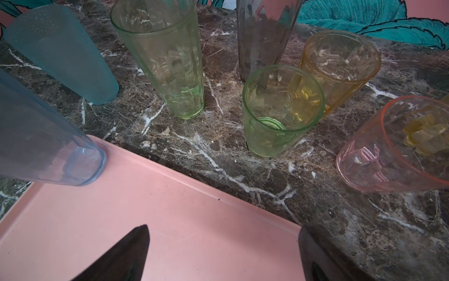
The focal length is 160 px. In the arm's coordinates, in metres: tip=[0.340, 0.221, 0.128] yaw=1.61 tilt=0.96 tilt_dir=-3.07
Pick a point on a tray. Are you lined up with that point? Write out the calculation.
Tray: at (217, 238)
Going straight down, the gripper lands at: (226, 235)
Gap right in the image ≈ -0.010 m
Gap up in the image ≈ -0.003 m
Image right, in the arm's axes = (cos(yaw), sin(yaw)) = (cos(1.61), sin(1.61)) = (-0.039, 0.999)
Image up, in the arm's axes = (-sin(yaw), cos(yaw)) = (-0.999, -0.039)
Move = gap right · image right + gap up · image up = -0.010 · (-0.039, 0.999) + (-0.003) · (-0.999, -0.039) = (0.003, -0.010) m
Target = tip + move = (0.340, 0.221) + (0.003, -0.010) = (0.343, 0.211) m
Distance to move = √(0.003² + (-0.010)²) = 0.010 m
Lined up (within 0.02 m)? 0.010 < 0.02, so yes
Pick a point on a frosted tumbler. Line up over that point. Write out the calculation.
Frosted tumbler: at (63, 44)
Going straight down, the gripper lands at: (226, 235)
Gap right in the image ≈ -0.195 m
Gap up in the image ≈ 0.199 m
Image right, in the arm's axes = (cos(yaw), sin(yaw)) = (cos(1.61), sin(1.61)) = (-0.039, 0.999)
Image up, in the arm's axes = (-sin(yaw), cos(yaw)) = (-0.999, -0.039)
Move = gap right · image right + gap up · image up = -0.195 · (-0.039, 0.999) + 0.199 · (-0.999, -0.039) = (-0.191, -0.203) m
Target = tip + move = (0.340, 0.221) + (-0.191, -0.203) = (0.149, 0.018) m
Distance to move = √((-0.191)² + (-0.203)²) = 0.279 m
Lined up already (within 0.02 m)? 0.279 ≥ 0.02, so no
